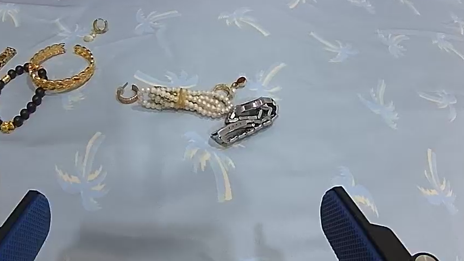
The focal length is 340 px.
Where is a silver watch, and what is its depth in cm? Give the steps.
Pixel: (246, 120)
Edges: (236, 105), (250, 136)
Size in the image = √((250 - 236)² + (136 - 105)²) = 34 px
True size ≈ 2.5 cm
Depth = focal length · true size / size in the image = 340 · 2.5 / 34 = 25.0 cm
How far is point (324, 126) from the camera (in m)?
0.245
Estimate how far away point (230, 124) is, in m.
0.240
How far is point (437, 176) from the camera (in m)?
0.210
